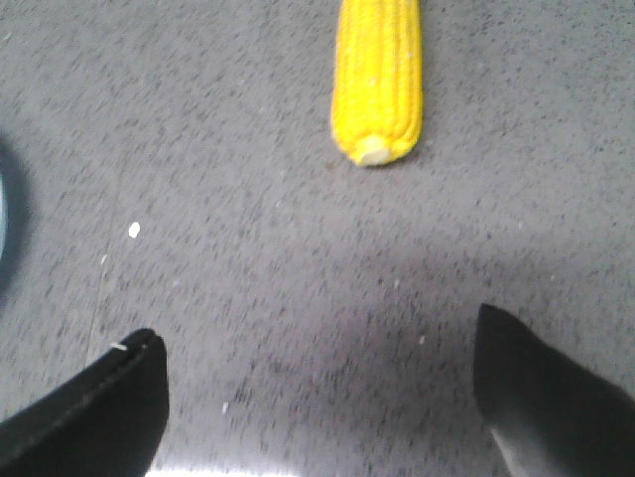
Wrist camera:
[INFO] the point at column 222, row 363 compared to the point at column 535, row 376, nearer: The point at column 535, row 376.
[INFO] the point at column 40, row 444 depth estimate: 0.070 m.
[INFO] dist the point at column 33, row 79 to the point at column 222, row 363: 0.223 m.
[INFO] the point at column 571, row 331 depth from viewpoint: 0.261 m.
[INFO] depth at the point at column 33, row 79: 0.319 m.
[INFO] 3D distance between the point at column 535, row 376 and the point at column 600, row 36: 0.315 m.
